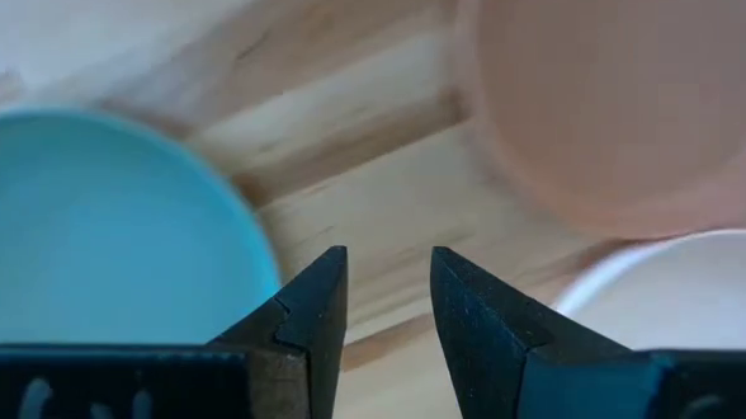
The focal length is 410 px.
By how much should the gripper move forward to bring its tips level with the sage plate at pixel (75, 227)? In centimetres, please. 8.2 centimetres
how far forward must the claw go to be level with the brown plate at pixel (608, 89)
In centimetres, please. 10.8 centimetres
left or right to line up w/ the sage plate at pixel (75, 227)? left
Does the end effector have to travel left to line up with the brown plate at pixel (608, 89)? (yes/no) no
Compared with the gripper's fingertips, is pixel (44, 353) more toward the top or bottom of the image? bottom
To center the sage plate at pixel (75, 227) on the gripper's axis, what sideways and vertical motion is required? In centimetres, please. 14.6 centimetres left, 2.7 centimetres down
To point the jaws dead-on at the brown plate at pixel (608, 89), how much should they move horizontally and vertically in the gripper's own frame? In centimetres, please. 11.2 centimetres right, 3.5 centimetres up
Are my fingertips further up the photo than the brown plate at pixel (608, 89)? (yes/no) no
